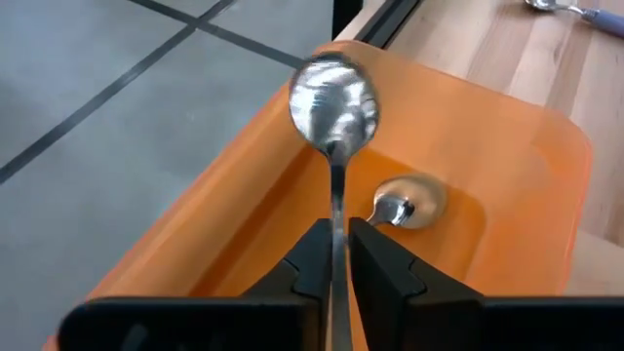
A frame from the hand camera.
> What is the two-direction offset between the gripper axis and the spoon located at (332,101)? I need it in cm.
It's 0.4 centimeters left and 4.4 centimeters up.
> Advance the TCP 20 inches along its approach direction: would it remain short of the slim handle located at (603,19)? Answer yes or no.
no
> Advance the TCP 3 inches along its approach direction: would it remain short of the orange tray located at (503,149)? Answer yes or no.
no
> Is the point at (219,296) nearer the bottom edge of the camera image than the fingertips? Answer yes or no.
Yes.
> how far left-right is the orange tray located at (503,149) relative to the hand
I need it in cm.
About 8.3 centimeters right, I think.
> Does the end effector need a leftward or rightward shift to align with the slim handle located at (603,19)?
I'm going with right.
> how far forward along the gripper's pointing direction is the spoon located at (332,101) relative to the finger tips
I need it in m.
Roughly 0.006 meters.
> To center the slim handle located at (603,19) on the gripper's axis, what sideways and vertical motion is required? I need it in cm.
Move 23.0 centimeters right and 9.0 centimeters up.
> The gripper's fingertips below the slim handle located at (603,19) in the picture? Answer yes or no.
Yes.
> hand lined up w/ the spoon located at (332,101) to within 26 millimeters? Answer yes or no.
no
